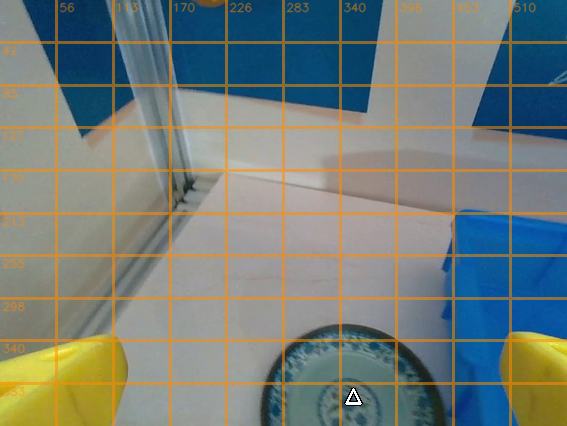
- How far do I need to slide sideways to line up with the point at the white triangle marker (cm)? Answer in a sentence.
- The sideways correction needed to align the end effector with the point at the white triangle marker is 3.9 cm right.
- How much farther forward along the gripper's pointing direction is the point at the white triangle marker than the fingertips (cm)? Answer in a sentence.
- Looking down the gripper's axis, the fingertips are behind the point at the white triangle marker by 15.4 cm.
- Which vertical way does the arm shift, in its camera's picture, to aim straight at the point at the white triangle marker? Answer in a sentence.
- Judging by the wrist camera, the tool tip reaches alignment with the point at the white triangle marker by moving down.
